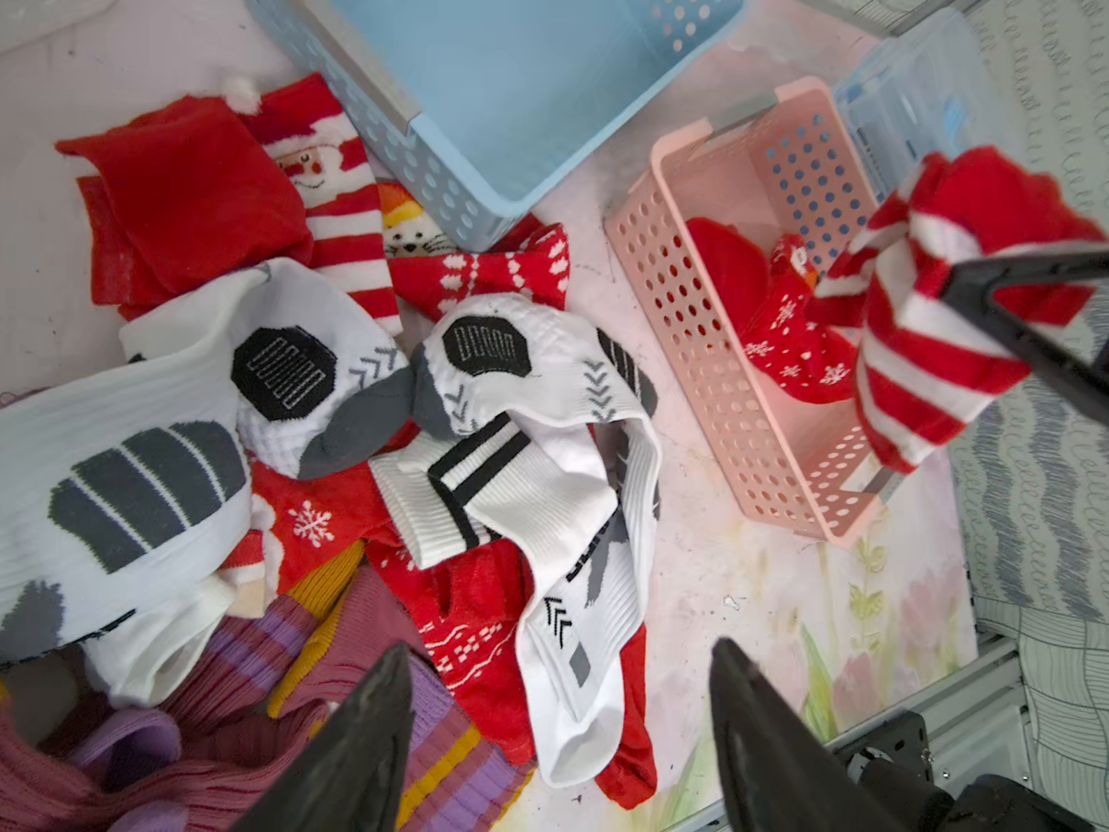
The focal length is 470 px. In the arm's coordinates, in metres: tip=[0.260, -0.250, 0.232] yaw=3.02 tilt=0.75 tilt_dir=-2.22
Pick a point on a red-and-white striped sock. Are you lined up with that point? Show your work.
Red-and-white striped sock: pixel (301, 125)
Going straight down, the gripper lands at: (431, 564)
Gap right in the picture ≈ -0.078 m
Gap up in the picture ≈ 0.232 m
Picture right, in the arm's axes = (cos(yaw), sin(yaw)) = (cos(3.02), sin(3.02)) = (-0.993, 0.121)
Picture up, in the arm's axes = (-sin(yaw), cos(yaw)) = (-0.121, -0.993)
Move = gap right × picture right + gap up × picture up = -0.078 × (-0.993, 0.121) + 0.232 × (-0.121, -0.993) = (0.049, -0.240) m
Target = tip + move = (0.260, -0.250) + (0.049, -0.240) = (0.309, -0.490) m
Distance to move = √(0.049² + (-0.240)²) = 0.245 m
Lined up (within 0.02 m)? 0.245 ≥ 0.02, so no
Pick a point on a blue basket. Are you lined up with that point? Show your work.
Blue basket: pixel (481, 91)
Going straight down, the gripper lands at: (431, 564)
Gap right in the picture ≈ 0.031 m
Gap up in the picture ≈ 0.297 m
Picture right, in the arm's axes = (cos(yaw), sin(yaw)) = (cos(3.02), sin(3.02)) = (-0.993, 0.121)
Picture up, in the arm's axes = (-sin(yaw), cos(yaw)) = (-0.121, -0.993)
Move = gap right × picture right + gap up × picture up = 0.031 × (-0.993, 0.121) + 0.297 × (-0.121, -0.993) = (-0.067, -0.291) m
Target = tip + move = (0.260, -0.250) + (-0.067, -0.291) = (0.193, -0.541) m
Distance to move = √((-0.067)² + (-0.291)²) = 0.299 m
Lined up (within 0.02 m)? 0.299 ≥ 0.02, so no
